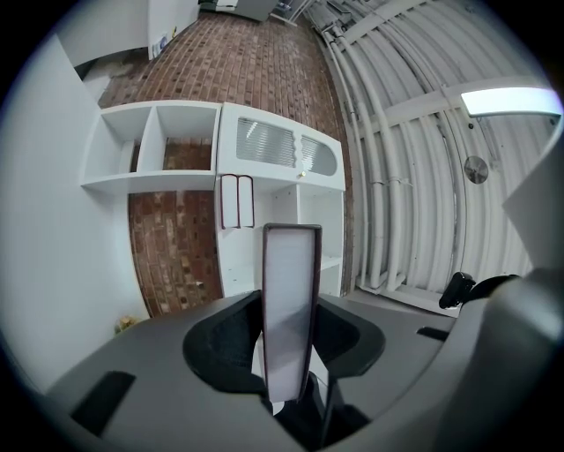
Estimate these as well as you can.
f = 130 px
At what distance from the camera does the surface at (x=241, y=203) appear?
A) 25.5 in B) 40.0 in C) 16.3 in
C) 16.3 in
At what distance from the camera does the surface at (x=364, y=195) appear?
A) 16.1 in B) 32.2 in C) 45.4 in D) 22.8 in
C) 45.4 in
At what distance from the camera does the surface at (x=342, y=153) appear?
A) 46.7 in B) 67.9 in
A) 46.7 in
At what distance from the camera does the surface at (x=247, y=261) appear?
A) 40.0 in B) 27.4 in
B) 27.4 in
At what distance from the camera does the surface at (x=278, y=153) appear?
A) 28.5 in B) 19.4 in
B) 19.4 in
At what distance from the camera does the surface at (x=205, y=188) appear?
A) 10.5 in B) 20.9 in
B) 20.9 in
